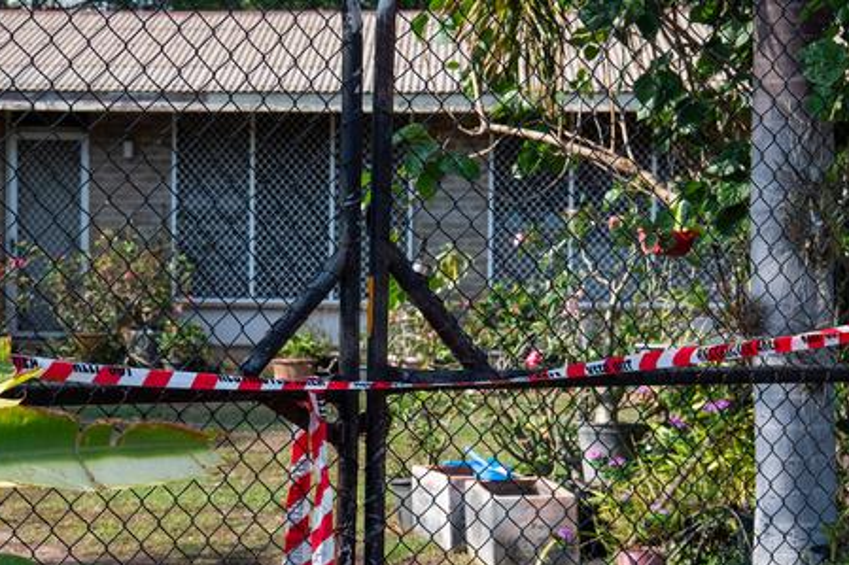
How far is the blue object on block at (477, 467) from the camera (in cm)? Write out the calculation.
Edges: (446, 460), (507, 480)
Actual size: about 30.8 cm
Apparent size = sqrt((507 - 446)^2 + (480 - 460)^2) = 64 px
Focal length: about 1460 px
Distance from the camera = focal length * actual size / apparent size = 1460 * 30.8 / 64 = 702.6 cm
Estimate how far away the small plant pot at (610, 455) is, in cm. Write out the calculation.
Edges: (577, 432), (645, 432)
Actual size: about 31.9 cm
Apparent size = 645 - 577 = 68 px
Distance from the camera = focal length * actual size / apparent size = 1460 * 31.9 / 68 = 684.9 cm
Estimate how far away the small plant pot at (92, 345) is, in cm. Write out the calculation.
Edges: (71, 340), (108, 340)
Actual size: about 24.8 cm
Apparent size = 108 - 71 = 37 px
Distance from the camera = focal length * actual size / apparent size = 1460 * 24.8 / 37 = 978.6 cm
